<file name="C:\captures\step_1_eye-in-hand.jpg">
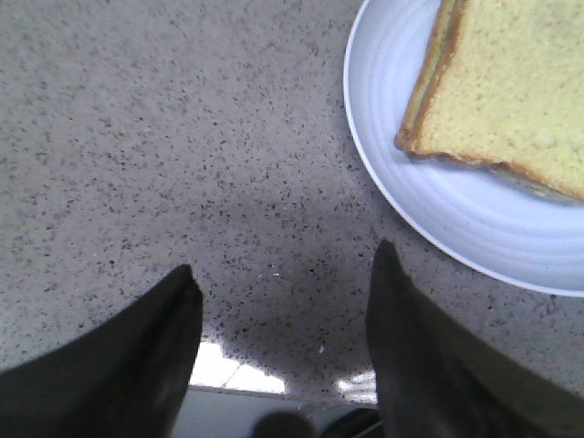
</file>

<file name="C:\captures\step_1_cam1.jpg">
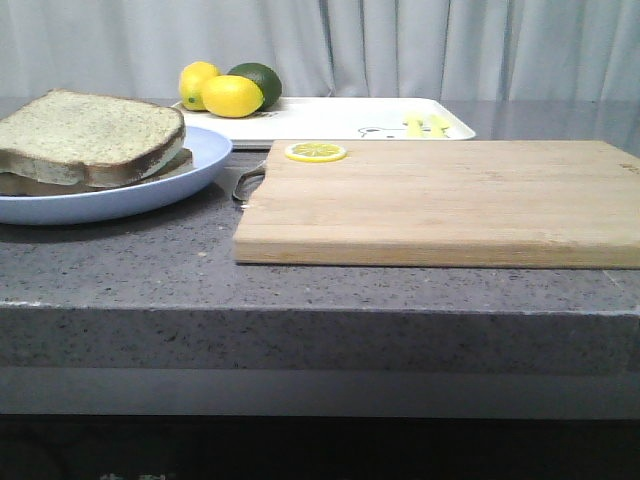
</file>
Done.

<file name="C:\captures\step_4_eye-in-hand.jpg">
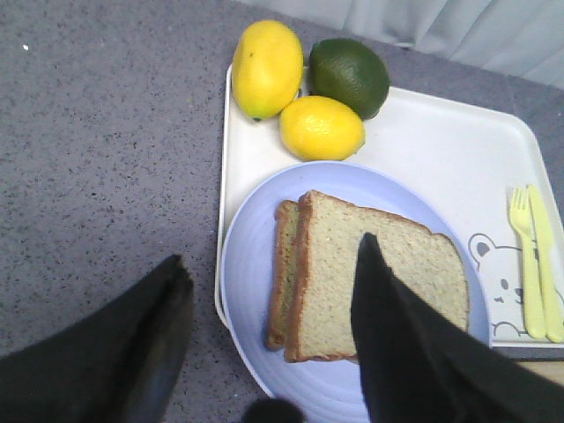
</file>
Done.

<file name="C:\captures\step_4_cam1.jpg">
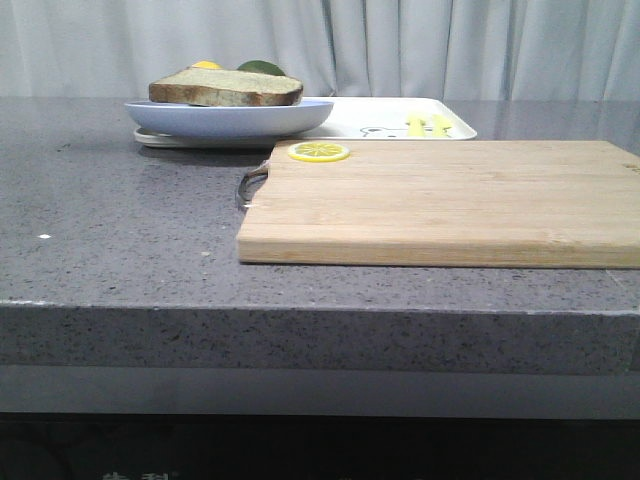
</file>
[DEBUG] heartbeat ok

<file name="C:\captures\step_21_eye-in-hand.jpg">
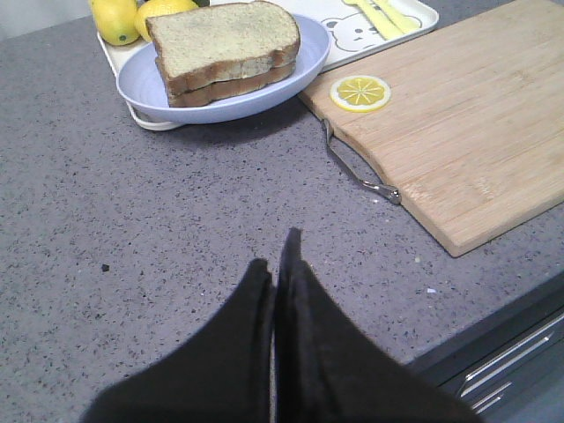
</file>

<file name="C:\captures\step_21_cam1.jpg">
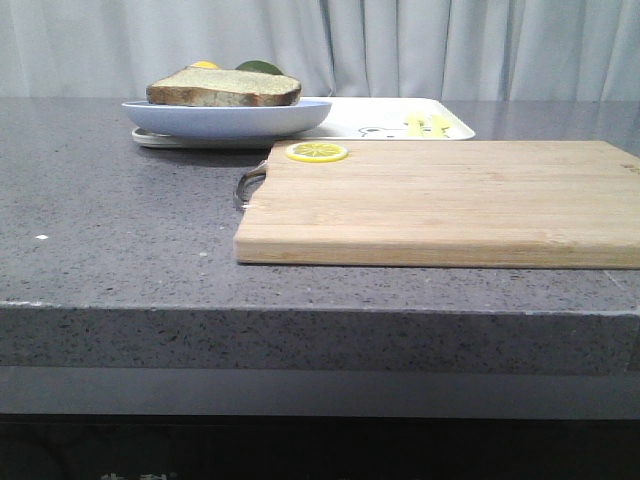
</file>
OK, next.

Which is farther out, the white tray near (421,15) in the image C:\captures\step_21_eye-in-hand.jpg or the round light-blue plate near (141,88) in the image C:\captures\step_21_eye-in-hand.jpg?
The white tray.

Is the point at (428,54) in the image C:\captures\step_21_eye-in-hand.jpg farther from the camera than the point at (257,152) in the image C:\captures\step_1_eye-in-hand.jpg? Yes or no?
Yes.

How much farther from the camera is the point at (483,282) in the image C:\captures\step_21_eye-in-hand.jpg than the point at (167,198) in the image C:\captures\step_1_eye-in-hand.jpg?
4.1 centimeters.

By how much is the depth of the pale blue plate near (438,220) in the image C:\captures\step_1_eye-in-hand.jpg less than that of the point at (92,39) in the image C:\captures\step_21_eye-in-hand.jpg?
34.6 centimeters.

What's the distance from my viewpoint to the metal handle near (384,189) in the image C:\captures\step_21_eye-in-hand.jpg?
35.1 centimeters.

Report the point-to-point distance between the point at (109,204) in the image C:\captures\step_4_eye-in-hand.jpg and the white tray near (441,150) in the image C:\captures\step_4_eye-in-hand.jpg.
34.6 centimeters.

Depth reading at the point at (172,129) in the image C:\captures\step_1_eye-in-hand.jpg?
26.9 centimeters.

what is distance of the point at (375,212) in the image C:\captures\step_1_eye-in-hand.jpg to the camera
25.1 centimeters.

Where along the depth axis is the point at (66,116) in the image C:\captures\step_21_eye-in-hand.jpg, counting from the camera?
46.6 centimeters.

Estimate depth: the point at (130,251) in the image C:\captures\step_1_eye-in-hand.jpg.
25.2 centimeters.

